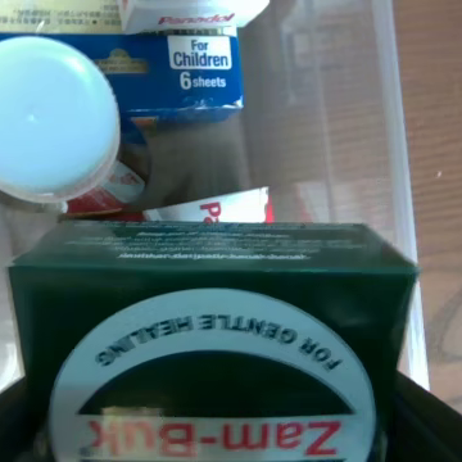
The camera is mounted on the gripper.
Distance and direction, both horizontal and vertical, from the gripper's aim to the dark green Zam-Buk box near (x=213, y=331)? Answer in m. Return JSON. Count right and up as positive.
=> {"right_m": 0.00, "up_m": 0.03}
